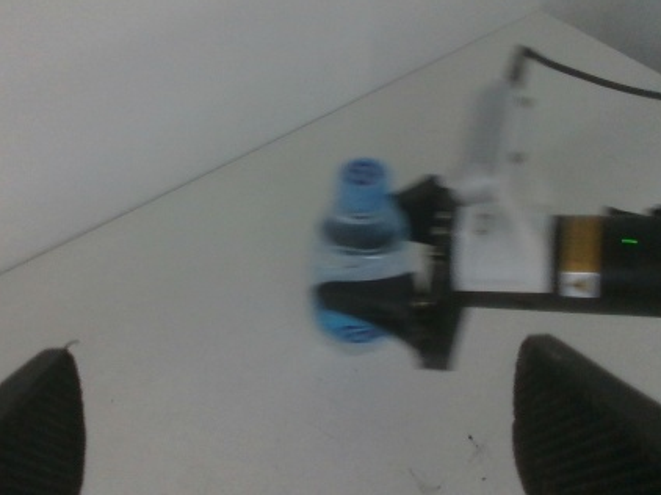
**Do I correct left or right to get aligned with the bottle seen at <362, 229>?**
right

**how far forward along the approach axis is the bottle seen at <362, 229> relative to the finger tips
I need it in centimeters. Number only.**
29.2

